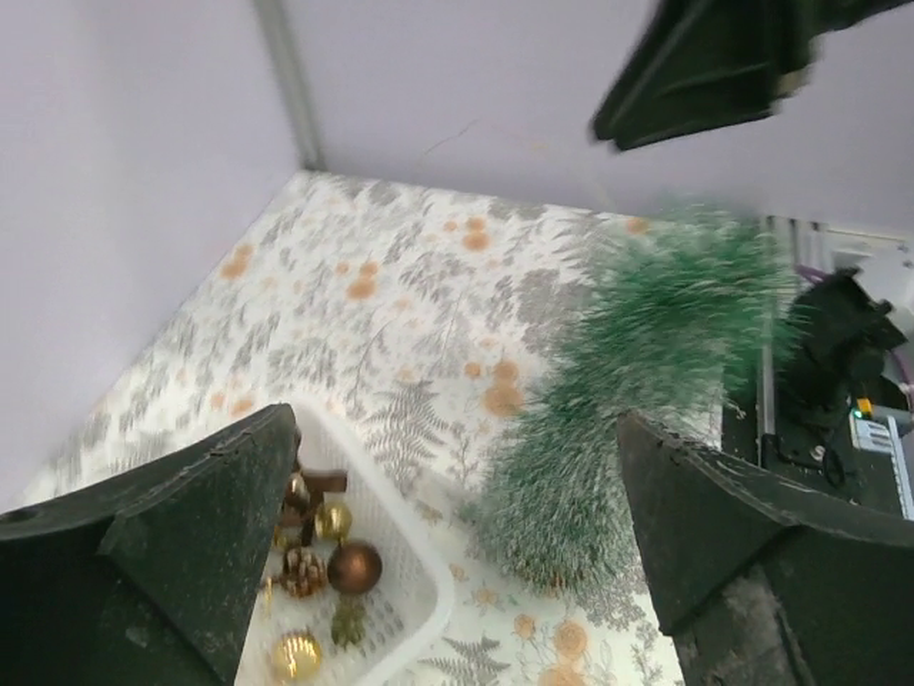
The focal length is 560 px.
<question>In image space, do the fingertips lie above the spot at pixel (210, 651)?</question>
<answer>Yes</answer>
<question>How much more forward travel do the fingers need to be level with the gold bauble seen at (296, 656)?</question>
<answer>1.6 cm</answer>
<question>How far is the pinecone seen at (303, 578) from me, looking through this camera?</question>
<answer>47.5 cm</answer>
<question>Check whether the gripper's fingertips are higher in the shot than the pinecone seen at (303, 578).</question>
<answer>Yes</answer>
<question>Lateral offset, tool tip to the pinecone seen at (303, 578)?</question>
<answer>Left 13.2 cm</answer>
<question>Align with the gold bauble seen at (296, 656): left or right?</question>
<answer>Left</answer>
